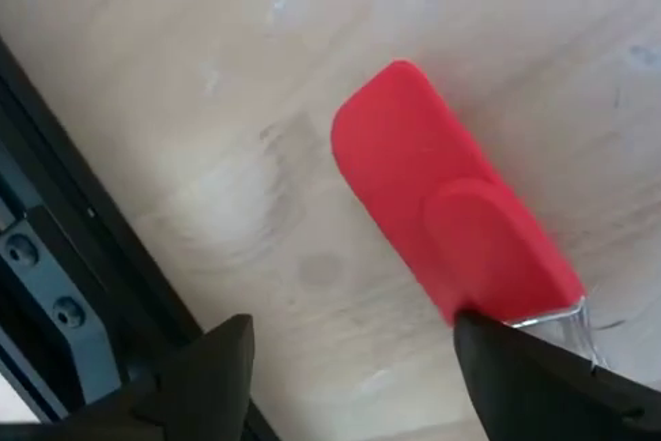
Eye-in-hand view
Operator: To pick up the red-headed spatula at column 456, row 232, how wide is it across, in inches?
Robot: My estimate is 1.1 inches.
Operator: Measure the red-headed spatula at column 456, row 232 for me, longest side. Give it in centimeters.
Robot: 6.6 centimeters end to end.
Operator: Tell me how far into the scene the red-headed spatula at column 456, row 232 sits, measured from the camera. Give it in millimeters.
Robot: Maybe 97 millimeters.
